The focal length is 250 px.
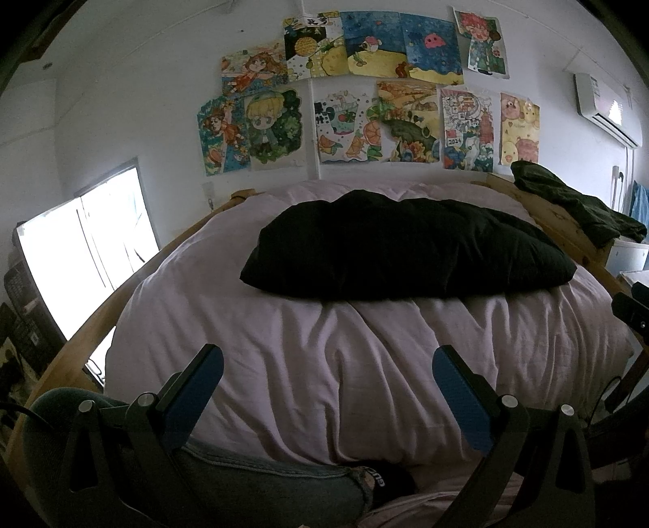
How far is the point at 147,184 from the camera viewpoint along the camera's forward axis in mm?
917

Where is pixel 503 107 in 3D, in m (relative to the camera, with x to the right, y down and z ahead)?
(0.665, -0.642, 0.613)

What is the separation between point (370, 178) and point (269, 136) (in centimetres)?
43.4

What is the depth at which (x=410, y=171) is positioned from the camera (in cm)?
90.0

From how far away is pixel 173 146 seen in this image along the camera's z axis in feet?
2.695

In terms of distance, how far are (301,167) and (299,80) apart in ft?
1.179

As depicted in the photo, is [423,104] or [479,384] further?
[423,104]

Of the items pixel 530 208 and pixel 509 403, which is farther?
pixel 530 208

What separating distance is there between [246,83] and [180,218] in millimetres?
707

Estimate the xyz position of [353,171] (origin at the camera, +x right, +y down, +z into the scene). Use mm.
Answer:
(93, -409, 926)

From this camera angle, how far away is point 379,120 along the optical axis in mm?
793

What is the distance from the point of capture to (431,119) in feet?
2.498

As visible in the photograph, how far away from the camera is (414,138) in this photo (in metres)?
0.818

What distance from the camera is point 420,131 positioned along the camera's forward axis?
31.41 inches

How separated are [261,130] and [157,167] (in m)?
0.541

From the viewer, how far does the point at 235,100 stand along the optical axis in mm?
736

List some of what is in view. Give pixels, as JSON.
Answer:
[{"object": "pink duvet", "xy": [325, 345]}]

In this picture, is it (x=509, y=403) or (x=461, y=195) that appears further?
(x=461, y=195)
